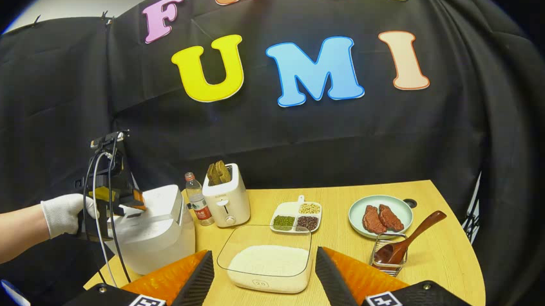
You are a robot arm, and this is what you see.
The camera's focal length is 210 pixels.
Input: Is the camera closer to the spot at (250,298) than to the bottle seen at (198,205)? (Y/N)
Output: Y.
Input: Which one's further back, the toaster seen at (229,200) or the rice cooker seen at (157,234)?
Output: The toaster.
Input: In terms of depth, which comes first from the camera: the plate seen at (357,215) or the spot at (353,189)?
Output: The plate seen at (357,215).
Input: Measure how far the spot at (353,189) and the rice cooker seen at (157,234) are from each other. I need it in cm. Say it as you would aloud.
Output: Sixty-eight centimetres.
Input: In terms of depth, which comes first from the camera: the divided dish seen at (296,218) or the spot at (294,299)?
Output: The spot at (294,299).
